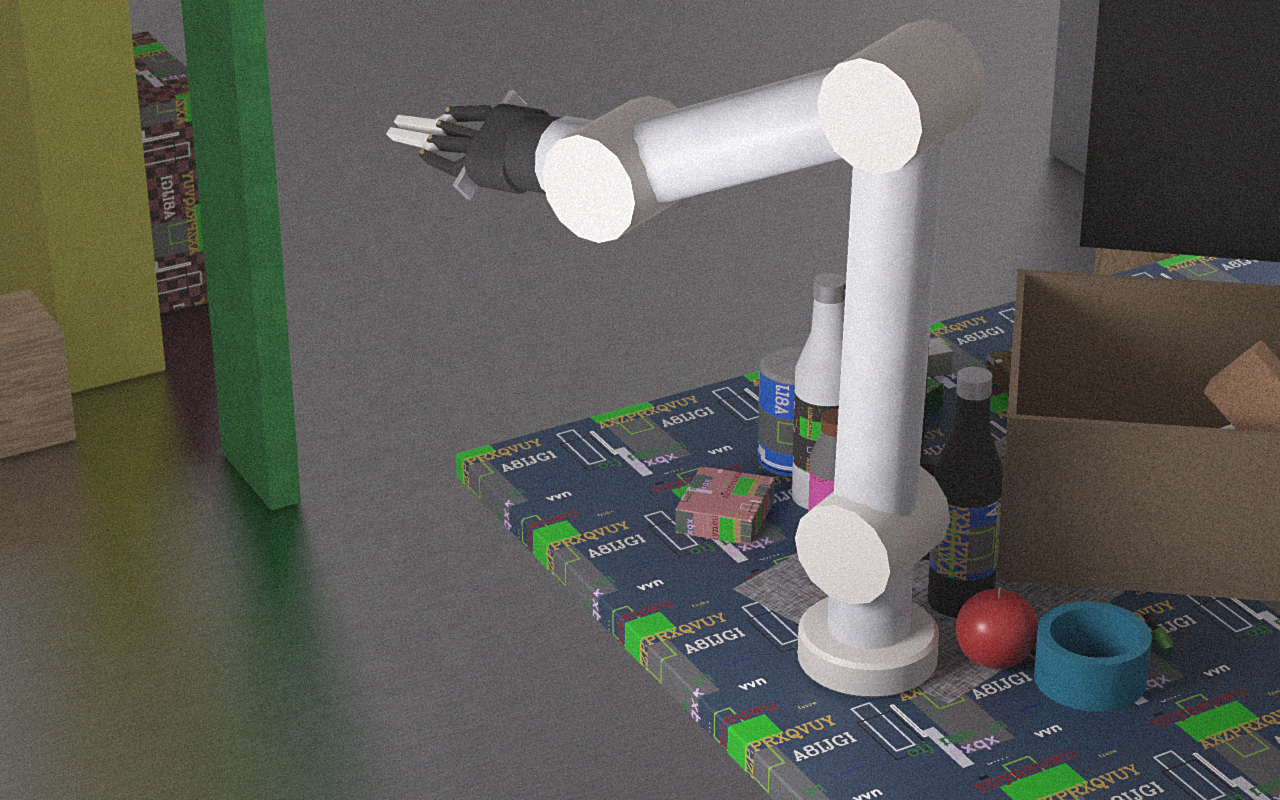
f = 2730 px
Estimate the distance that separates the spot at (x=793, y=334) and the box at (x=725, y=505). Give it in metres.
2.05 metres
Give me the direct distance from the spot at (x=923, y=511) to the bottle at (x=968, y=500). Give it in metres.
0.09 metres
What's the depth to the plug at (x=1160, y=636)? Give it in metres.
2.39 metres
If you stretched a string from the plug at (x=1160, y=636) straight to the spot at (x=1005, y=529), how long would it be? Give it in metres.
0.17 metres
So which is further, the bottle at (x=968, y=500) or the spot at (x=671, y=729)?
the spot at (x=671, y=729)
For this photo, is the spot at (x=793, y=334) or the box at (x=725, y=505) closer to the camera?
the box at (x=725, y=505)
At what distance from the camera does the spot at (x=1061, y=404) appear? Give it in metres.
2.72 metres
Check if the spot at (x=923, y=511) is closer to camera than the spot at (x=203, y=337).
yes
